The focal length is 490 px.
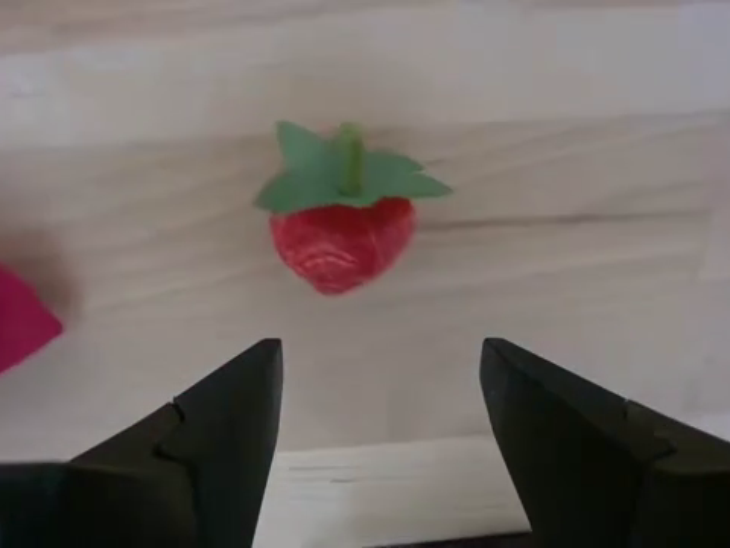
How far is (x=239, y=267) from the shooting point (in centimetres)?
12.8

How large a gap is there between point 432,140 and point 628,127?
5.1 cm

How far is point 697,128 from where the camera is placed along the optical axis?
0.130 meters

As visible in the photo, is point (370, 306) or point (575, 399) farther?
point (370, 306)

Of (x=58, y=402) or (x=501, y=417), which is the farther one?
(x=58, y=402)

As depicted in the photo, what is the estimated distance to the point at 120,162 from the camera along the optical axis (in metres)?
0.116

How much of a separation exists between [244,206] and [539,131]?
76mm

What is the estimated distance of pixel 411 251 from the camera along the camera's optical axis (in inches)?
5.21

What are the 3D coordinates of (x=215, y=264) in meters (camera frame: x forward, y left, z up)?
(0.127, 0.039, 0.003)

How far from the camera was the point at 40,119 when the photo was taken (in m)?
0.110

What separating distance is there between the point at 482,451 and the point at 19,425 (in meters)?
0.140

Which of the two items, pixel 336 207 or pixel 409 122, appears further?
pixel 409 122

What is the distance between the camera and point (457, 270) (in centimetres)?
13.6

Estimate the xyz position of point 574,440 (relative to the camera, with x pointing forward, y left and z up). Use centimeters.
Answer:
(7.3, -3.1, -2.4)

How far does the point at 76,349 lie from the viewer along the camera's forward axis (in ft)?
0.428

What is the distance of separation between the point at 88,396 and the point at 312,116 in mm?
100

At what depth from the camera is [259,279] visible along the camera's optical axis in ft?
0.427
